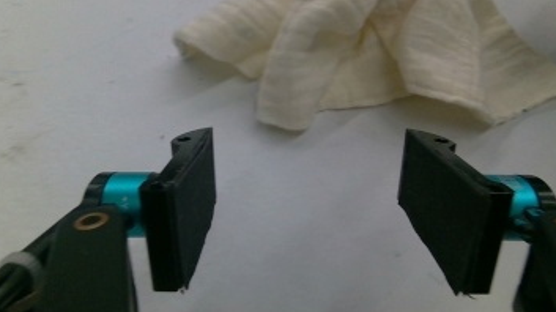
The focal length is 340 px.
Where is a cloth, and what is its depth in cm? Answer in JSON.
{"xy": [383, 35], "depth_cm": 21.0}
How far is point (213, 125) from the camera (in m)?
0.189
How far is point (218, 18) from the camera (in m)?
0.204
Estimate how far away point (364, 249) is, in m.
0.146
